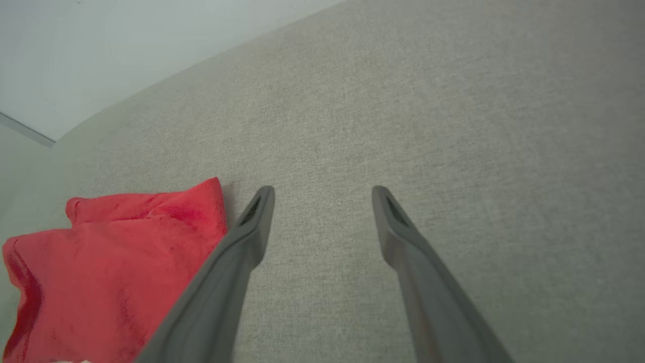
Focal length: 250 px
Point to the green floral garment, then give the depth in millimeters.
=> Not in the image
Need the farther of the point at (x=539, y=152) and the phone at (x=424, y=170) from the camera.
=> No phone in this image
